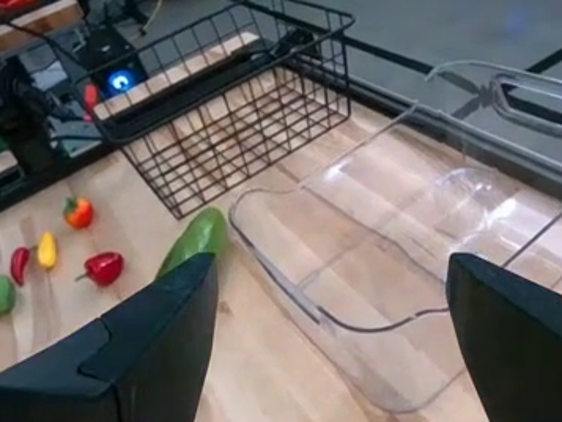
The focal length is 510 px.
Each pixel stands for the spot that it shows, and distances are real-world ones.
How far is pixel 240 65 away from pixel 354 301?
49.8 cm

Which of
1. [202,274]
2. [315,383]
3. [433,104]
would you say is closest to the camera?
[202,274]

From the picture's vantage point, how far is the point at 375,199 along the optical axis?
0.49 m

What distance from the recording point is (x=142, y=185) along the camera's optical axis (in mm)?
624

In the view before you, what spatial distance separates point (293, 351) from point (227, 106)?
0.41 meters

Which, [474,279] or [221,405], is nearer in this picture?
[474,279]

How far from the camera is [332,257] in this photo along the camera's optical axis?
446 mm

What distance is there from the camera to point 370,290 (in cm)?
40.6

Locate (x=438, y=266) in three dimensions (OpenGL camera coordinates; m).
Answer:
(0.125, -0.044, -0.403)

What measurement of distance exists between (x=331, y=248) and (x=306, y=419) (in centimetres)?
15.7

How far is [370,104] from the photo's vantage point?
1.988 ft

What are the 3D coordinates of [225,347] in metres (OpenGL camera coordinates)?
(-0.043, -0.107, -0.406)

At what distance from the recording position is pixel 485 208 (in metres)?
0.43

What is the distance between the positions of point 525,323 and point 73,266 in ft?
1.73

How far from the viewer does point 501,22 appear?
8.119 ft

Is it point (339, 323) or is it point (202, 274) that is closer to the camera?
point (202, 274)

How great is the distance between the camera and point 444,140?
0.52 metres

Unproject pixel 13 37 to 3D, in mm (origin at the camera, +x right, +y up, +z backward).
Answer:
(-763, 497, -1458)

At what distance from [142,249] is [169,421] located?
0.47m

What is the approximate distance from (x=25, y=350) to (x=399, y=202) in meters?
0.36

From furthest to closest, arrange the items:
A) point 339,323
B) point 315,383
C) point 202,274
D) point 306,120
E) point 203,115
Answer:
point 203,115 → point 306,120 → point 339,323 → point 315,383 → point 202,274

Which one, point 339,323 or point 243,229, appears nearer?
point 339,323

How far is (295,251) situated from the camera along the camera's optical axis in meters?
0.47
